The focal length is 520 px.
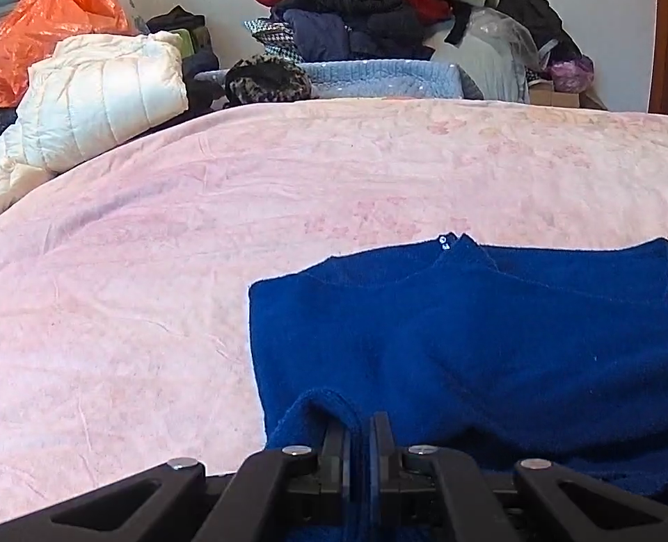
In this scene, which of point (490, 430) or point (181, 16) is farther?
point (181, 16)

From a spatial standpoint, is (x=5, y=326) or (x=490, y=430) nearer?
(x=490, y=430)

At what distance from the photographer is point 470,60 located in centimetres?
175.7

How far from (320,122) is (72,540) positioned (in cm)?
67.2

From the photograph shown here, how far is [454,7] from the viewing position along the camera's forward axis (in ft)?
5.86

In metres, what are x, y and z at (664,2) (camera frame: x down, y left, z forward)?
(-1.229, -1.445, 1.739)

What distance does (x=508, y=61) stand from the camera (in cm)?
175.7

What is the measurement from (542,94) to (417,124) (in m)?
1.51

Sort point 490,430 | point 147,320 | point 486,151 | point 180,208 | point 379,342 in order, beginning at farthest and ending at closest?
point 486,151
point 180,208
point 147,320
point 379,342
point 490,430

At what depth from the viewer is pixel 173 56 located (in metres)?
0.77

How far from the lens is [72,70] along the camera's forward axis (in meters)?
0.74

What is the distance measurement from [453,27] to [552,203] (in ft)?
5.28

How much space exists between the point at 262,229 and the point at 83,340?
18.2 cm

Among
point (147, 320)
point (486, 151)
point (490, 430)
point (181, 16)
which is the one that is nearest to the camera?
point (490, 430)

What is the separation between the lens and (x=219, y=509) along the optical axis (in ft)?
0.24

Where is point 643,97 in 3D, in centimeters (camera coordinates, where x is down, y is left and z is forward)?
(-83.8, -143.9, 202.7)

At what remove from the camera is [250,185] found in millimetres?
529

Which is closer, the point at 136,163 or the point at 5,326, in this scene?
the point at 5,326

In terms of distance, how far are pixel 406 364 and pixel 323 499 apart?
0.584 ft

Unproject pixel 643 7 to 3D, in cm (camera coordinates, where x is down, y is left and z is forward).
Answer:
(-121.3, -136.4, 180.7)

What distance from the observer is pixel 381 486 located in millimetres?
93

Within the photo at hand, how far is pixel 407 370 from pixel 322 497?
176 millimetres

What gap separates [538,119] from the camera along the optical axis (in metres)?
0.66
